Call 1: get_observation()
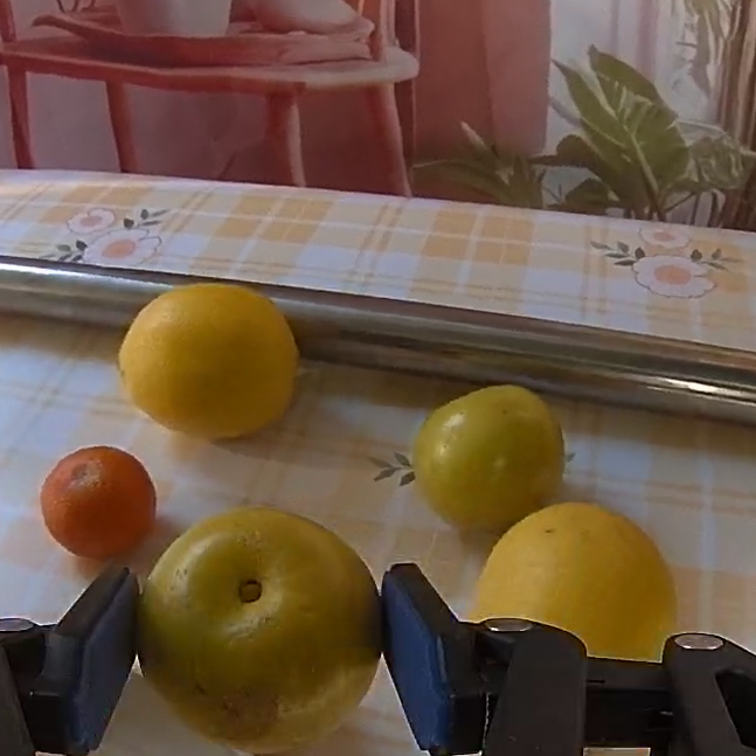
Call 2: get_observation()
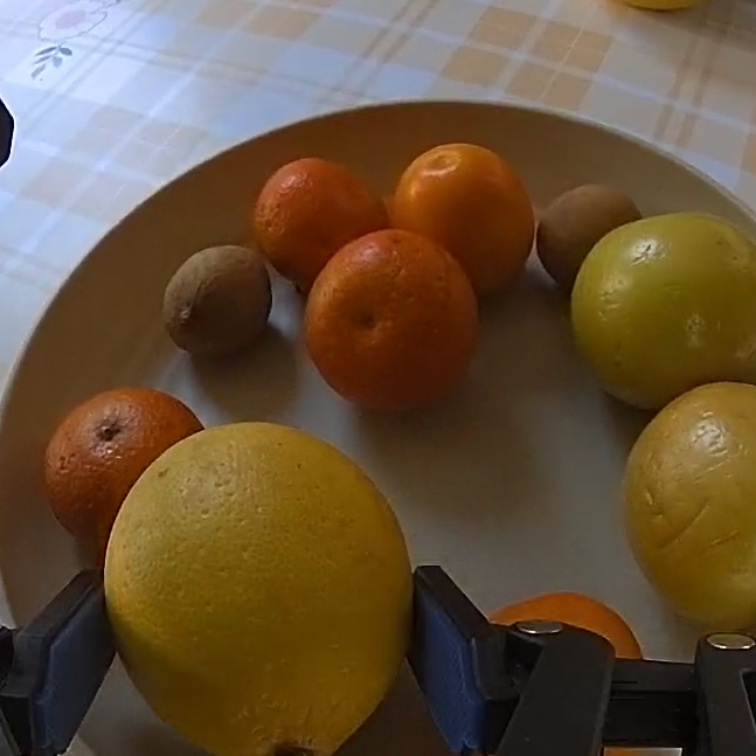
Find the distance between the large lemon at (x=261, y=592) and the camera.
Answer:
115 mm
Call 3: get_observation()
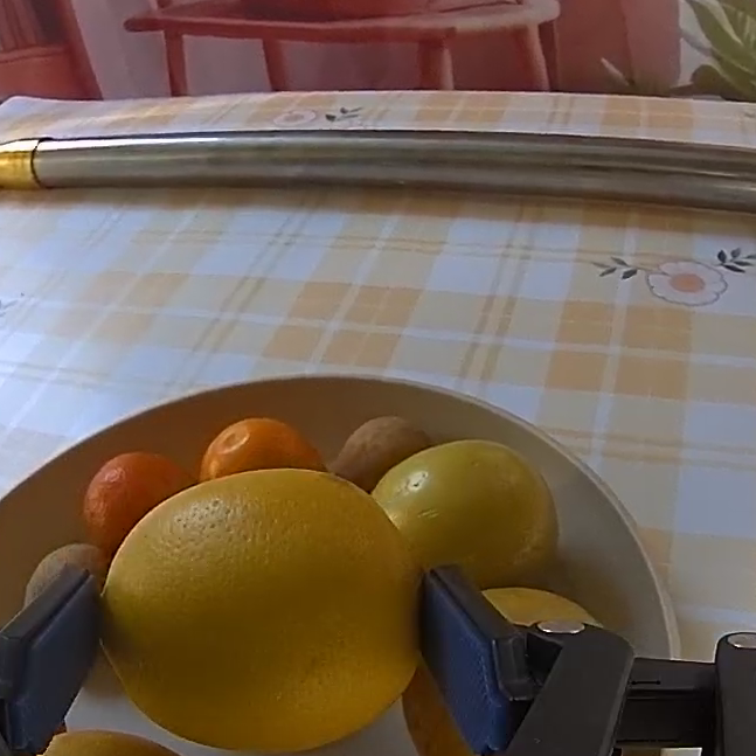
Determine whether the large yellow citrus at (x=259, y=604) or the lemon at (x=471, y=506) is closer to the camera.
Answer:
The large yellow citrus
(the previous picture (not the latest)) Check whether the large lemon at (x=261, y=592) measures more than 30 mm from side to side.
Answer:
Yes
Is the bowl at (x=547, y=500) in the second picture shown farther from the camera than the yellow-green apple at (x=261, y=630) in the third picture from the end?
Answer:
Yes
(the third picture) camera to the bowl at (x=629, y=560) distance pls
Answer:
192 mm
